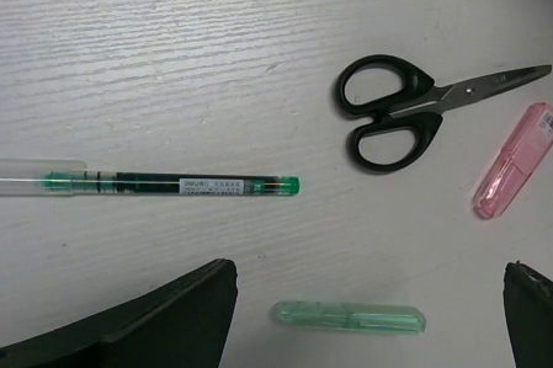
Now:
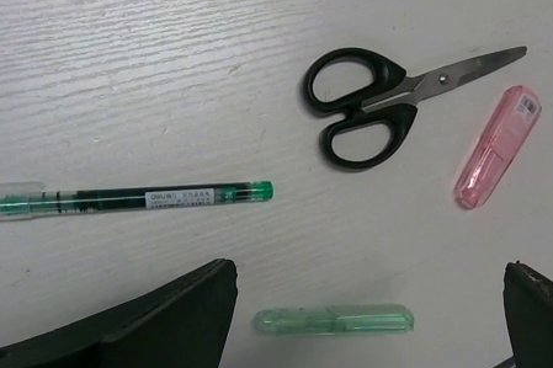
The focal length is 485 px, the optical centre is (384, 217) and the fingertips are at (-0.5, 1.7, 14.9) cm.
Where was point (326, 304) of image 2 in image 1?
[342, 300]
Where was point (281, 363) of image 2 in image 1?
[293, 355]
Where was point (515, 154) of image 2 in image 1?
[534, 168]
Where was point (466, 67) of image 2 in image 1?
[492, 81]
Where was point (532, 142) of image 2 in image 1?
[552, 158]
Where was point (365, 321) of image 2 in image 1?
[378, 320]
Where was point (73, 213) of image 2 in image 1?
[111, 193]
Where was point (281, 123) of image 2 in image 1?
[312, 122]
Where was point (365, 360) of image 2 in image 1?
[374, 358]
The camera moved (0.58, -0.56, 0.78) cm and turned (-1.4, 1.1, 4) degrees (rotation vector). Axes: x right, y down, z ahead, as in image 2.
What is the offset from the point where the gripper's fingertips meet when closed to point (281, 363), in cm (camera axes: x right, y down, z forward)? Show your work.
Same point in image 1: (293, 355)
Lens distortion: small
Without the rotation = (293, 355) rotated by (1.4, -1.1, -4) degrees = (293, 349)
Shift in y = 349 - 363 = -14 px
Pixels from centre = 349 - 217 = 132 px
Depth = (focal length * move down - pixels from centre * move ahead) / shift = (485 * (-0.56) - 132 * 0.78) / (-14) = (-271.6 - 102.96) / (-14) = -374.56 / (-14) = 26.8 cm
Right of the camera = (x - centre x) * depth / focal length = (281 - 384) * 26.8 / 485 = -5.7 cm
Down from the camera = (y - centre y) * depth / focal length = (363 - 217) * 26.8 / 485 = 8.1 cm
Offset = (right, down, depth) - fingertips = (-5.7, 8.1, 26.8) - (-0.5, 1.7, 14.9) = (-5.2, 6.4, 11.9) cm
Between the fingers? no
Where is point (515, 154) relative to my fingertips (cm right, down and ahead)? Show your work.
Same point in image 1: (534, 168)
Lens distortion: small
Without the rotation = (534, 168) rotated by (1.4, -1.1, -4) degrees = (520, 146)
Shift in y = 146 - 154 = -8 px, too small to triangulate
Depth by eye ≈ 30.9 cm
Right of the camera = (x - centre x) * depth / focal length = (515 - 384) * 30.9 / 485 = 8.3 cm
Down from the camera = (y - centre y) * depth / focal length = (154 - 217) * 30.9 / 485 = -4.0 cm
Offset = (right, down, depth) - fingertips = (8.3, -4.0, 30.9) - (-0.5, 1.7, 14.9) = (8.8, -5.7, 16.0) cm
Between the fingers? no
